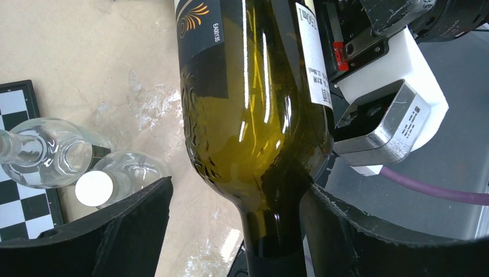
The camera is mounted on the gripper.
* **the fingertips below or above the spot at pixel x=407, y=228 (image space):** Above.
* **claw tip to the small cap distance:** 0.153 metres.
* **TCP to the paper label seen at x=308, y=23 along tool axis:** 0.035 metres.
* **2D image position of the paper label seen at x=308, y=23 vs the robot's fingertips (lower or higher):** Higher.
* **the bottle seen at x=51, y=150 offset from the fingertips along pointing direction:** 0.105 metres.
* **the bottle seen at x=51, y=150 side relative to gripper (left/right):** Left.
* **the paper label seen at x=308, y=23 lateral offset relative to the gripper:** Right by 0.036 metres.
